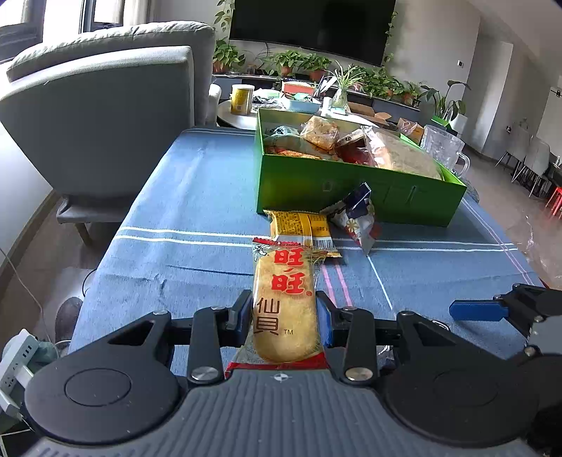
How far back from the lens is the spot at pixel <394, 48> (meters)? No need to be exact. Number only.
2.14
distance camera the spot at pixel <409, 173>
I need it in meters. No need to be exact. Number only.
0.29
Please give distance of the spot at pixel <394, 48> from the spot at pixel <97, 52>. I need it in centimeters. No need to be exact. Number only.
294
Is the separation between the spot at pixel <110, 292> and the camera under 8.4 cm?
no
